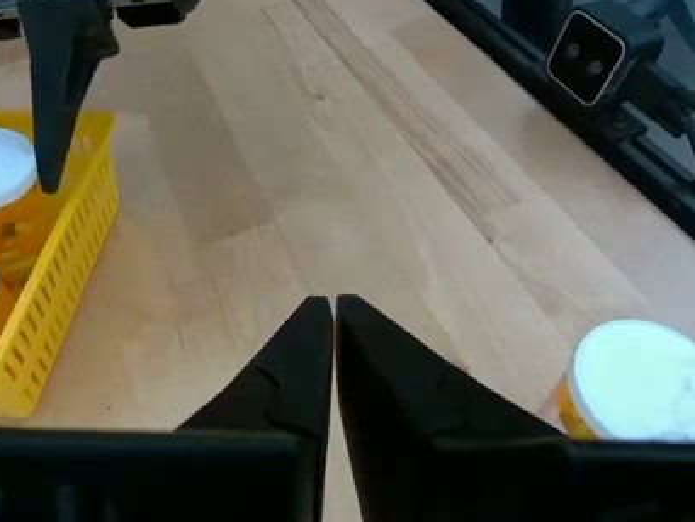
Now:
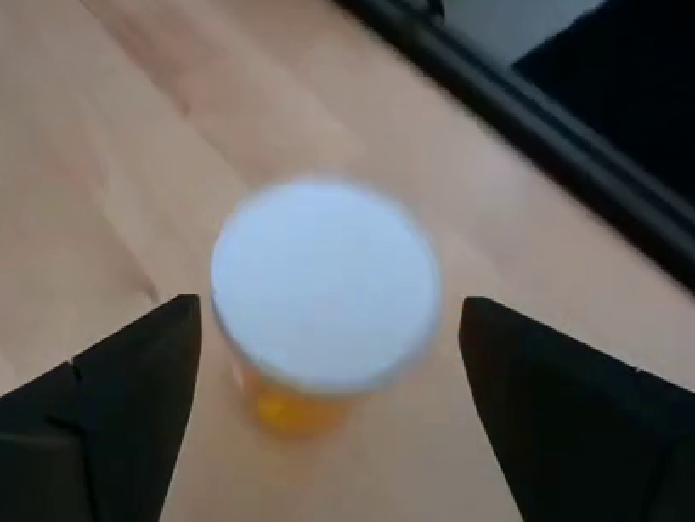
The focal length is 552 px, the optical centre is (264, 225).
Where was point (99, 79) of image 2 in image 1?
[423, 204]
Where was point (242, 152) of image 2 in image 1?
[534, 279]
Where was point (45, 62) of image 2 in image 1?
[383, 185]
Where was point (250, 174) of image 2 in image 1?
[541, 298]
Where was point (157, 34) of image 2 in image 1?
[466, 175]
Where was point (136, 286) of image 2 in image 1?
[454, 365]
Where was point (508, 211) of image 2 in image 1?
out of view
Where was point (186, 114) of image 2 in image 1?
[490, 242]
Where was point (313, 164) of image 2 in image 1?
[594, 299]
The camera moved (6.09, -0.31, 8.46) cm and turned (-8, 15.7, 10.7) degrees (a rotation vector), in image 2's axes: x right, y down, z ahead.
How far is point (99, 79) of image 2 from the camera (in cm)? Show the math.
Same point in image 1: (423, 204)
Lens distortion: small
Corrected for the turn = (423, 204) rotated by (8, -15.7, -10.7) degrees = (256, 113)
Shift in x = 256 − 99 = 157 px
Pixels from centre = 256 − 264 = -8 px
Depth = (focal length × move right − pixels from centre × move ahead) ÷ shift = (552 × 6.09 − (-8) × 8.46) ÷ 157 = (3361.68 − (-67.68)) ÷ 157 = 3429.36 ÷ 157 = 21.8 cm
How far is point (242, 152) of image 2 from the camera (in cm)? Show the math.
Same point in image 1: (534, 279)
Lens distortion: small
Corrected for the turn = (534, 279) rotated by (8, -15.7, -10.7) degrees = (364, 167)
Shift in x = 364 − 242 = 122 px
Pixels from centre = 364 − 264 = 100 px
Depth = (focal length × move right − pixels from centre × move ahead) ÷ shift = (552 × 6.09 − 100 × 8.46) ÷ 122 = (3361.68 − 846) ÷ 122 = 2515.68 ÷ 122 = 20.6 cm
